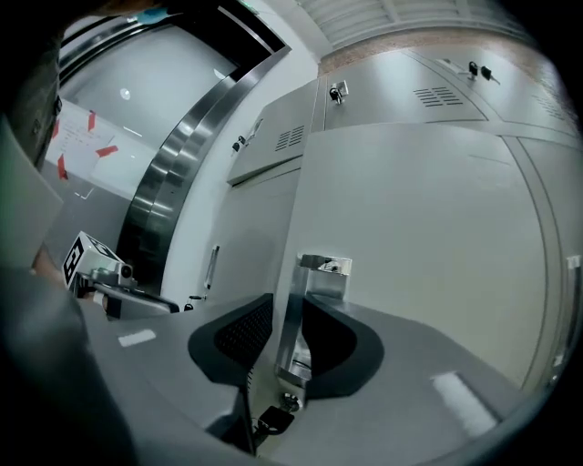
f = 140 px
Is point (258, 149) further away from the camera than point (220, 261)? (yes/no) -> yes
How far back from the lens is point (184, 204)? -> 323 mm
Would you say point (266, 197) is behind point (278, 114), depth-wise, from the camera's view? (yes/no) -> no
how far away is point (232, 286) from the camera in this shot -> 231 mm
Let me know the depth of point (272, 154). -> 292 mm
